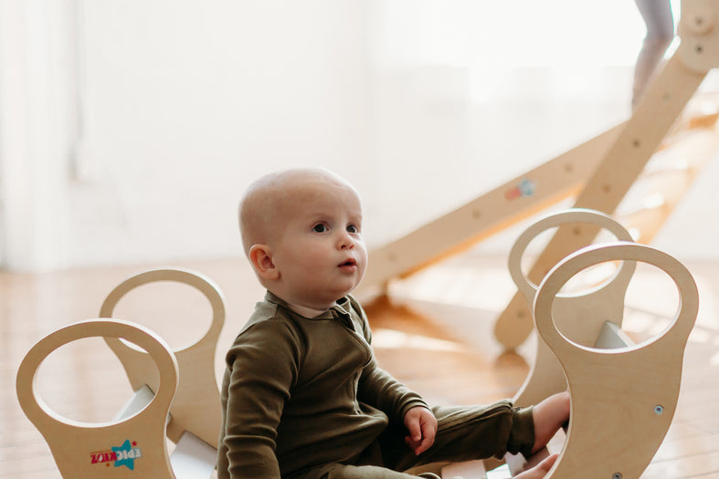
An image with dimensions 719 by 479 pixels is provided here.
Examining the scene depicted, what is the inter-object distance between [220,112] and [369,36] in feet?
1.94

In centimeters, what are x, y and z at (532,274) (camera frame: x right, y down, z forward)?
(34, 7, 208)

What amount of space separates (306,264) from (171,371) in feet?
0.57

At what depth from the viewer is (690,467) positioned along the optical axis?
1.47 meters

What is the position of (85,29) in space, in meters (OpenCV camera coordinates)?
(-0.87, -0.66, 3.41)

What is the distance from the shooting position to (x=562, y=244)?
2.05 metres

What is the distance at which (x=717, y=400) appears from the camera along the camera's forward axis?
1.82 meters

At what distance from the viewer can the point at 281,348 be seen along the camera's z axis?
105 cm

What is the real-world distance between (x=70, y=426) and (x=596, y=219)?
29.2 inches

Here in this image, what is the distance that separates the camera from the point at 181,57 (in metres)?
3.55

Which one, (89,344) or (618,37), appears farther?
(618,37)

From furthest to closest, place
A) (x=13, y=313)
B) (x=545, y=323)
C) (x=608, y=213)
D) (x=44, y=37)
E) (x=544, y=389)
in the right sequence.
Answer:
(x=44, y=37)
(x=13, y=313)
(x=608, y=213)
(x=544, y=389)
(x=545, y=323)

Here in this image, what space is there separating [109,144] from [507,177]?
1329mm

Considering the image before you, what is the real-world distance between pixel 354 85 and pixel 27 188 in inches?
47.4

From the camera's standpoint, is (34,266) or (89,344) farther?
(34,266)

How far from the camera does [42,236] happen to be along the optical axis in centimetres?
331

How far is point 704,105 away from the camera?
229 centimetres

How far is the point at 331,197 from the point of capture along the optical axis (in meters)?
1.06

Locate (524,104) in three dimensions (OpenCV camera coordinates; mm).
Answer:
(559, -455, 3581)

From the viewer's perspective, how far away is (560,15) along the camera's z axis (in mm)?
3470

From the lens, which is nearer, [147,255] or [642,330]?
[642,330]

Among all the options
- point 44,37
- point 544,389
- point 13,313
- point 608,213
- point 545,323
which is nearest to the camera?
point 545,323

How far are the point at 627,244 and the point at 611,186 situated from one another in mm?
1077
